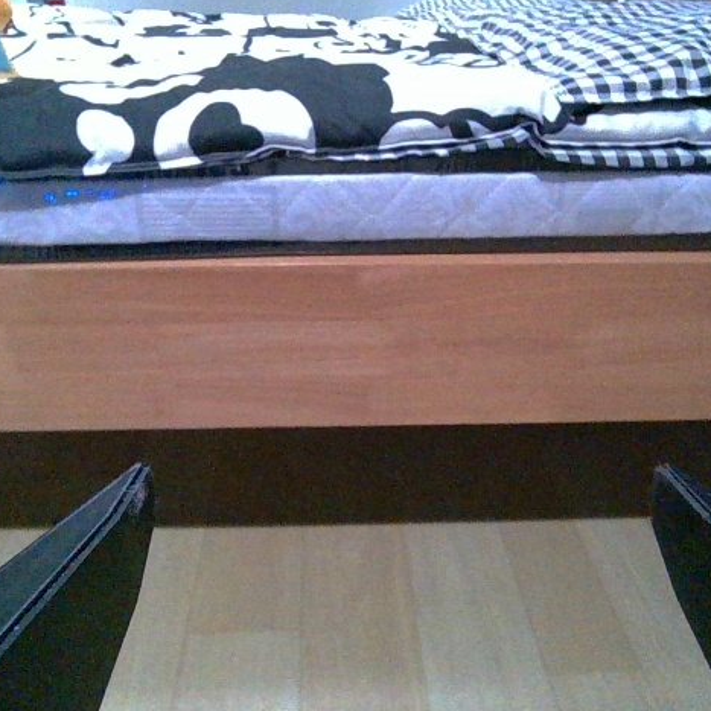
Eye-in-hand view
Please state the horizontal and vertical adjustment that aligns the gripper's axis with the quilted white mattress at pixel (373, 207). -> Right 1.1 centimetres, down 7.5 centimetres.
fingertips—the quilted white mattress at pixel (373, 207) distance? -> 41.6 centimetres.
